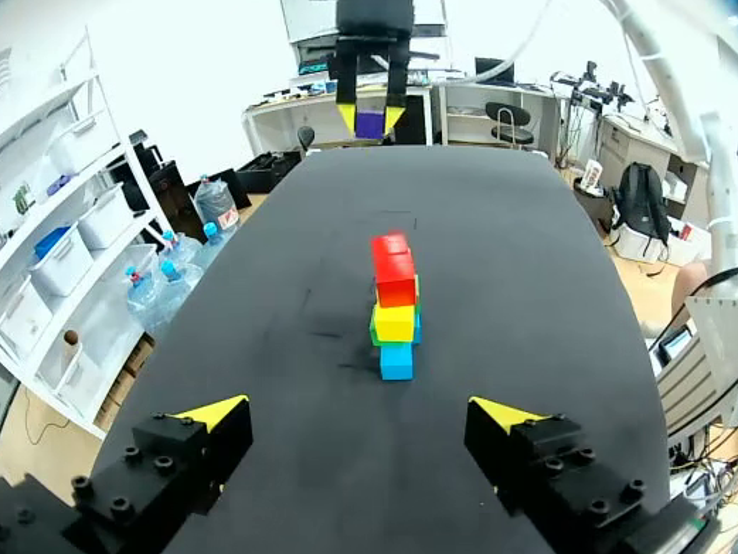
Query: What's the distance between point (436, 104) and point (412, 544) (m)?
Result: 2.954 meters.
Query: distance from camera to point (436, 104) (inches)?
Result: 94.6 inches.
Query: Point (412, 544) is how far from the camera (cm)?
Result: 16.7 centimeters.
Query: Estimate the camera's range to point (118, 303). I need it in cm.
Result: 124.9 centimeters.
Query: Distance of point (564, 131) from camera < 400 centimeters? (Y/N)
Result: Y.
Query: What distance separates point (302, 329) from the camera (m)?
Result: 0.352 meters.
